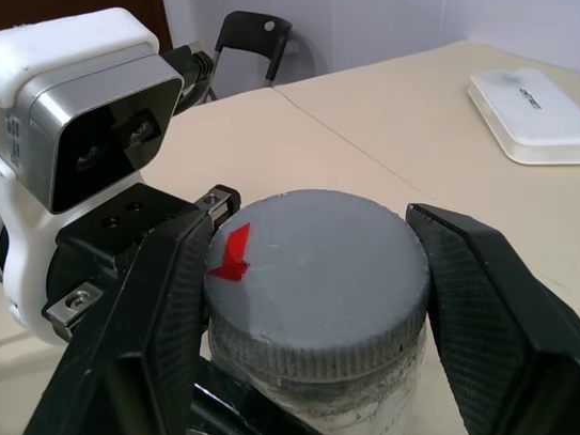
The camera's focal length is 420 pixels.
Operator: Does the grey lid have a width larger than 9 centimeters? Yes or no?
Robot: No.
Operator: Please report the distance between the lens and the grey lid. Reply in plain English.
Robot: About 8.7 centimeters from the camera.
